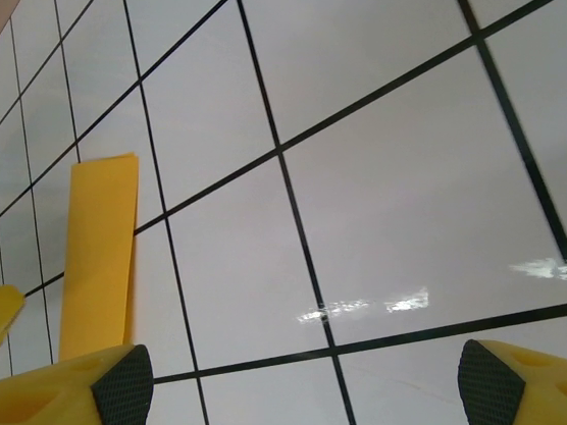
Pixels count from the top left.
Input: How far is the paper at (101, 262) from me, looking through this camera?
Output: Around 12.2 inches.
Input: Estimate depth: the point at (540, 307).
Output: Around 5.2 inches.
Input: Which is the more faraway one, the point at (431, 222) or the point at (79, 327)?
Output: The point at (79, 327).
Input: Pick the farther one: the point at (110, 38) or the point at (430, 98).
Output: The point at (110, 38).
Input: the point at (524, 328) or the point at (313, 364) nearer to camera
Output: The point at (524, 328).
Input: Between the point at (524, 328) and the paper at (101, 262), how far is it?
Output: Around 11.2 inches.
Input: Say how far the point at (430, 98) is from the point at (431, 222).
Output: Around 1.9 inches.
